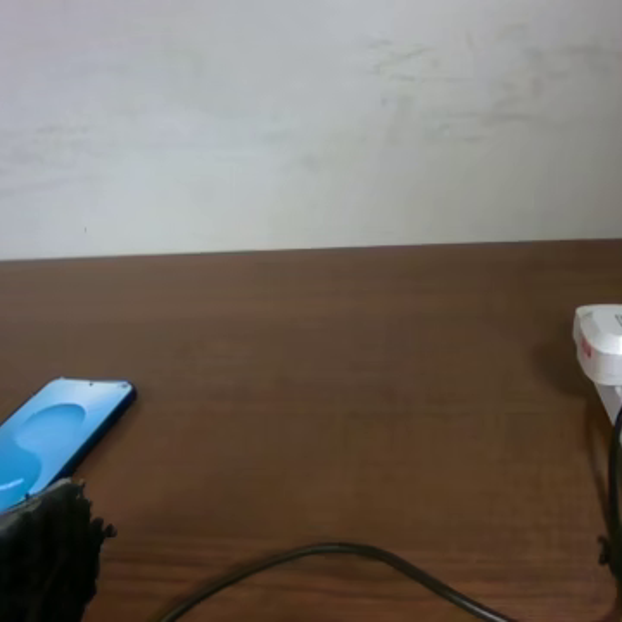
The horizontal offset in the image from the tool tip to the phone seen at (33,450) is 0.210 metres left.
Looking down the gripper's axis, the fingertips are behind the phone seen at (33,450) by 0.212 metres.
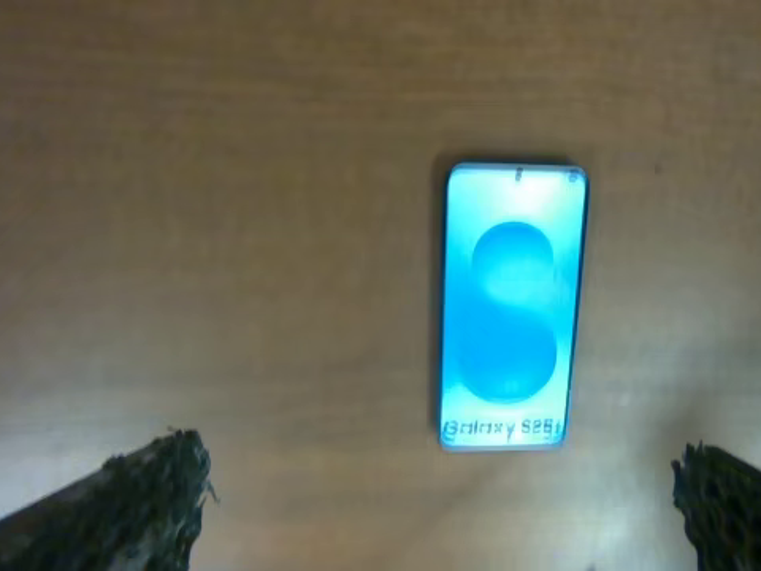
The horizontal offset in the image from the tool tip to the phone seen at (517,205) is 0.034 metres right.
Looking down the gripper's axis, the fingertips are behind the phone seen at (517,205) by 0.187 metres.
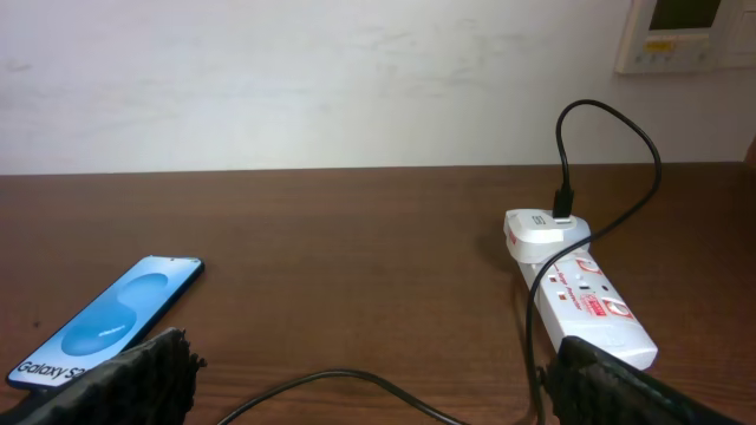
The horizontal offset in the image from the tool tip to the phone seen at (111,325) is 0.227 metres left.
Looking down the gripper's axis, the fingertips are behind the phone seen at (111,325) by 0.182 metres.
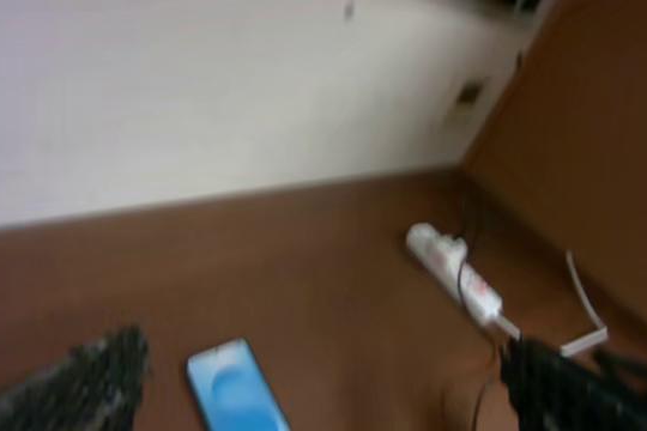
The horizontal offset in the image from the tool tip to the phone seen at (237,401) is 0.105 metres left.
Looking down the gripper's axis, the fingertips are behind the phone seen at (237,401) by 0.225 metres.
